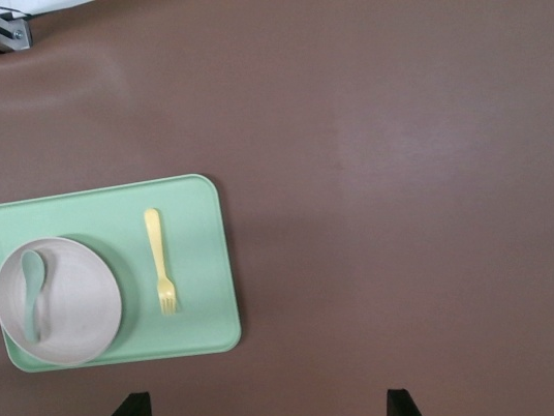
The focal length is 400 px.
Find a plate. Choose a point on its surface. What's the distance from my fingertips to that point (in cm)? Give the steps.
Where the fingertips would meet: pixel (269, 395), depth ≈ 16.4 cm
Plate: pixel (79, 302), depth ≈ 60.9 cm
Ahead = object depth - fingertip depth = 60.9 - 16.4 = 44.5 cm
Right of the fingertips ≈ -32.2 cm
Down from the fingertips ≈ 2.1 cm
Straight-line distance = sqrt(ahead^2 + right^2 + down^2) = sqrt(44.5^2 + (-32.2)^2 + 2.1^2) = 55.0 cm
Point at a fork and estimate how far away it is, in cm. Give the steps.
Pixel: (152, 219)
Edge pixels: (151, 208), (170, 314)
Apparent span = sqrt((170 - 151)^2 + (314 - 208)^2) = 108 px
Actual span ≈ 16.0 cm
Depth = focal length * actual span / apparent span = 400 * 16.0 / 108 = 59.3 cm
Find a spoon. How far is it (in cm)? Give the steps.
Pixel: (32, 264)
Edge pixels: (32, 250), (36, 341)
Apparent span = sqrt((36 - 32)^2 + (341 - 250)^2) = 91 px
Actual span ≈ 14.2 cm
Depth = focal length * actual span / apparent span = 400 * 14.2 / 91 = 62.4 cm
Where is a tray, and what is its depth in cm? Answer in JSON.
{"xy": [103, 217], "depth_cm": 58.9}
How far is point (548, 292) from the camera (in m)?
0.556
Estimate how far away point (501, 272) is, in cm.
55.7
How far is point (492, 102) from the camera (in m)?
0.524
